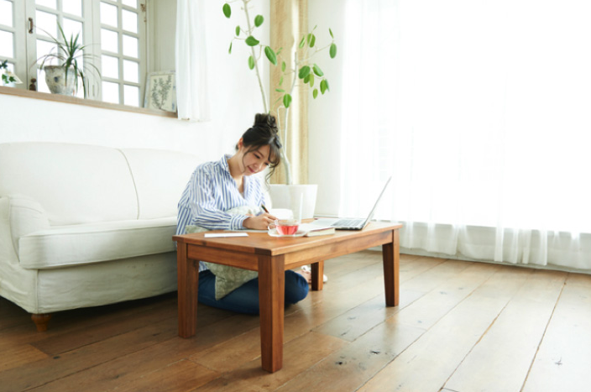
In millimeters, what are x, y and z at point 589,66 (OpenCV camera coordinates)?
(1821, -800, 2529)

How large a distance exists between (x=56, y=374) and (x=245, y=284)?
2.52 feet

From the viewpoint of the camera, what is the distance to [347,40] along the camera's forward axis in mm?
3549

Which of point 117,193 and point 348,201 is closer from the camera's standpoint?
point 117,193

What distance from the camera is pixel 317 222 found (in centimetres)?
188

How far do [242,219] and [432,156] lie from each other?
1.95 meters

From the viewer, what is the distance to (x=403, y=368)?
131cm

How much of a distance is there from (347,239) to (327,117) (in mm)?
2315

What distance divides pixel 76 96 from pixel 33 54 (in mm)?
457

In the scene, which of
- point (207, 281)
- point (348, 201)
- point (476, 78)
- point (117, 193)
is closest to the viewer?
point (207, 281)

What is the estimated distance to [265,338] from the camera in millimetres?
1267

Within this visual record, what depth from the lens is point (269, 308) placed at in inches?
48.9

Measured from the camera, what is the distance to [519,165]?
9.07 ft

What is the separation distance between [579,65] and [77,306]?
3.10m

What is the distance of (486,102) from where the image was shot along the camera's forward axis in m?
2.89

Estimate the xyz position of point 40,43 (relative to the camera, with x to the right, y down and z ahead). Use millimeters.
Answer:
(-1789, -1073, 2865)

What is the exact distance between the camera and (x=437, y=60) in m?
3.08

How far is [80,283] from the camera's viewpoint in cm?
171

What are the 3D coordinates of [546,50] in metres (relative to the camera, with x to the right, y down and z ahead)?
(1.63, -0.94, 2.66)

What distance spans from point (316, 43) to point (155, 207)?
7.38 feet

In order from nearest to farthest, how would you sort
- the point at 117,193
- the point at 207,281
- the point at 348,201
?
the point at 207,281, the point at 117,193, the point at 348,201

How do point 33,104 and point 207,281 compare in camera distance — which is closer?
point 207,281
